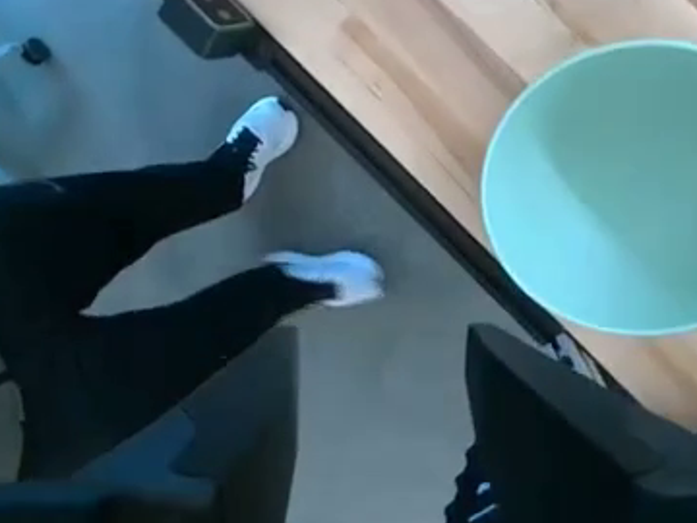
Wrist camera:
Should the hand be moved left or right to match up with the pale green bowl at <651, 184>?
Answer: right
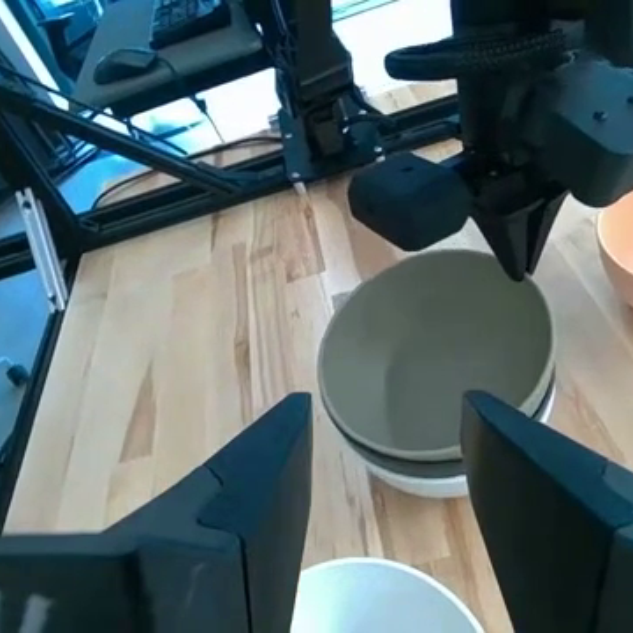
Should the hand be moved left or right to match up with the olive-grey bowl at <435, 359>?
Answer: right
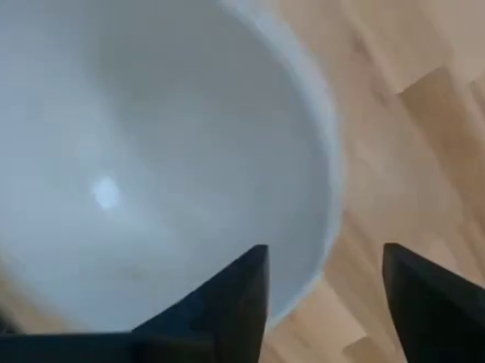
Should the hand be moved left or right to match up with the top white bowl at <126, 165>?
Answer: left
